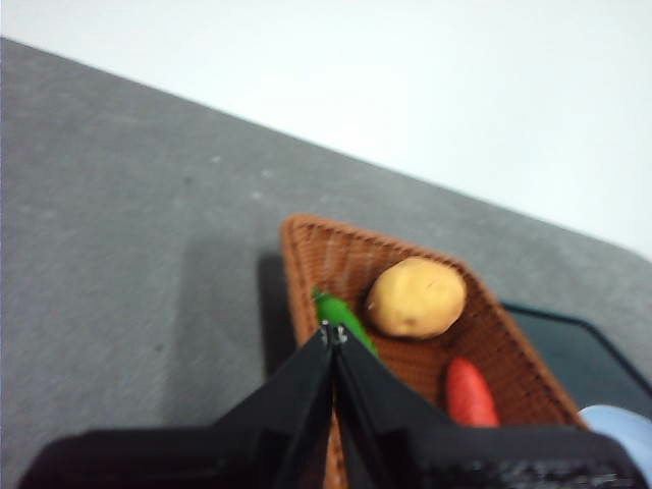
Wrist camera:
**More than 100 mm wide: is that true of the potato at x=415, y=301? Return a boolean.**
false

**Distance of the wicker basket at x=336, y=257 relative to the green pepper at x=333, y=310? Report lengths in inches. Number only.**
3.3

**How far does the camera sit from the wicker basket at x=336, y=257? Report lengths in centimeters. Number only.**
40.0

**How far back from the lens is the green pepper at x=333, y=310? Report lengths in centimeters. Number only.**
32.5

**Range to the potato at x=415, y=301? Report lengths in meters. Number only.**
0.351

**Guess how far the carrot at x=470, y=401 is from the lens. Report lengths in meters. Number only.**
0.308

